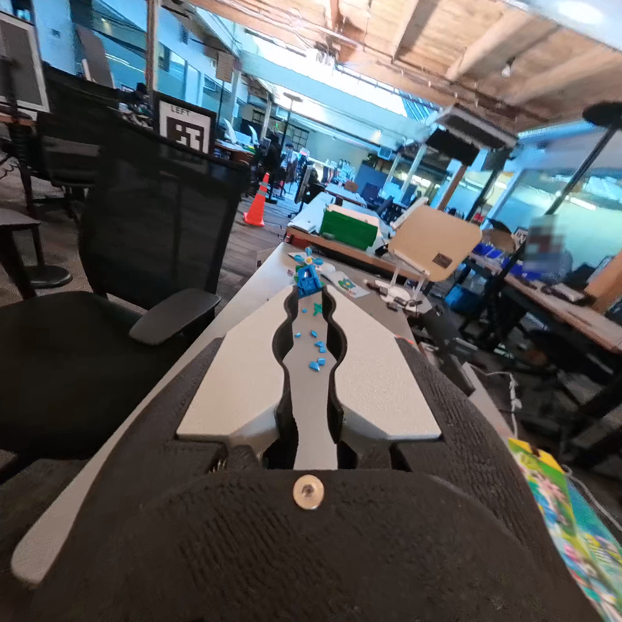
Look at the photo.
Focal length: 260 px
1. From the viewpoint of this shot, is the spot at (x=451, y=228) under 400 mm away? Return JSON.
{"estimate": false}
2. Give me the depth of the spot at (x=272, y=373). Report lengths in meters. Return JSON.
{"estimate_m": 0.081}
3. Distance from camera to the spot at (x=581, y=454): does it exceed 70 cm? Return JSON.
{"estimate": true}
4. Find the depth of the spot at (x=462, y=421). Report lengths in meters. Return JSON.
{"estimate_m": 0.067}
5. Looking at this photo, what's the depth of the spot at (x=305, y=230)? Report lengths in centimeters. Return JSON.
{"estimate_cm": 125.6}
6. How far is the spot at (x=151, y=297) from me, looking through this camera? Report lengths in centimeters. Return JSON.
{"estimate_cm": 84.8}
